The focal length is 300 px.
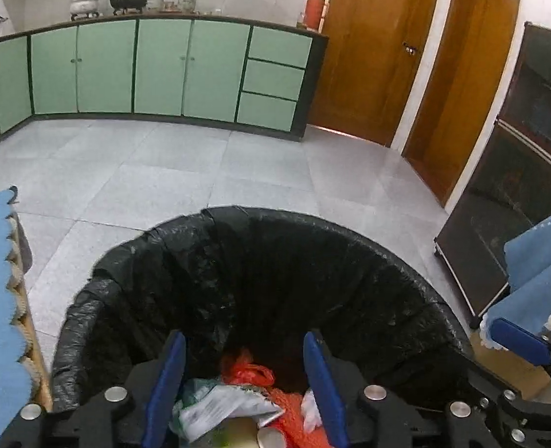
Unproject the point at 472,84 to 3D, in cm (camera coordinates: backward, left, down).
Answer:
(-160.8, -139.4, -101.2)

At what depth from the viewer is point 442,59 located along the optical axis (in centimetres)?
181.7

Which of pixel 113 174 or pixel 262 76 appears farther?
pixel 262 76

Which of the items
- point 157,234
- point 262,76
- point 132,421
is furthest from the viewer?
point 262,76

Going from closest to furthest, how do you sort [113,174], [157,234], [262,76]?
[157,234], [113,174], [262,76]

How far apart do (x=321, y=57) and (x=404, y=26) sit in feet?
3.234

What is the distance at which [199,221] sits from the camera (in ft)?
0.851

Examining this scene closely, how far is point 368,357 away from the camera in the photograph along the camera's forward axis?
11.79 inches

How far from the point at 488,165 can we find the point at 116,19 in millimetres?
2119

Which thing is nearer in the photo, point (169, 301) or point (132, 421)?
point (132, 421)

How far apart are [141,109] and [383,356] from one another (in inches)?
78.58

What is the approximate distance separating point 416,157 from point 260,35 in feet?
5.143

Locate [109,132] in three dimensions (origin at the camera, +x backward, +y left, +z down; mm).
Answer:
(-1582, 993, -591)

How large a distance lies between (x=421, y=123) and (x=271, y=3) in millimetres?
1467

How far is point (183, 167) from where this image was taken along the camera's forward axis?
1382 millimetres

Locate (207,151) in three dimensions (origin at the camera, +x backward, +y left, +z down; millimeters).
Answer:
(-1566, 357, -397)

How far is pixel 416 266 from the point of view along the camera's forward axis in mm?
1173

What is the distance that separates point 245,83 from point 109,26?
0.980 metres

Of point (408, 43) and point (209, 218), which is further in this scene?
point (408, 43)

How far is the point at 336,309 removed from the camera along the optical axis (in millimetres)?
314

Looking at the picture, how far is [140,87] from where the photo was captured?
165.9cm

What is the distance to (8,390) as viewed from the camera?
0.110 meters

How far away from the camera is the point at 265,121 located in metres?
1.860
